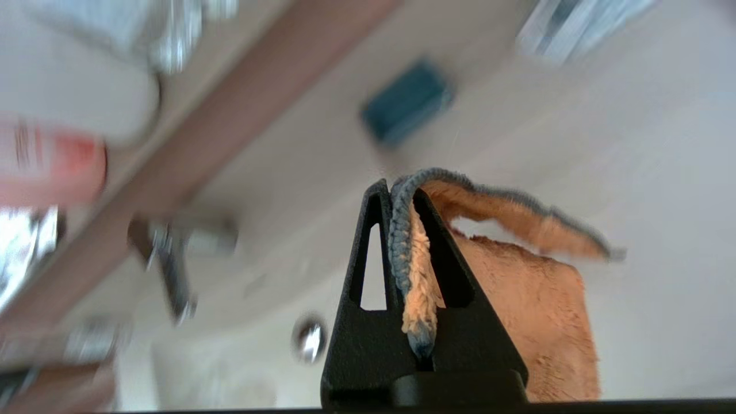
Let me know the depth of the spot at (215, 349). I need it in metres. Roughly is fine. 0.71m.
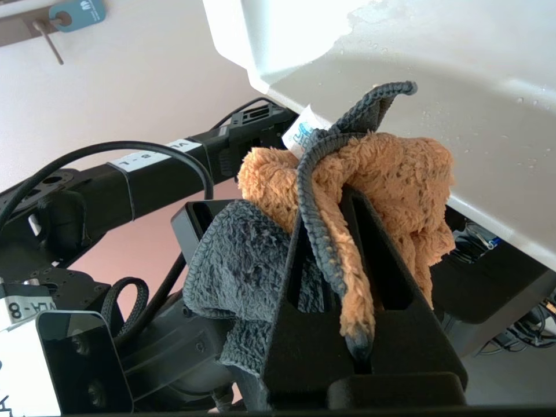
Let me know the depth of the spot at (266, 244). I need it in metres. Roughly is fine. 0.13m.
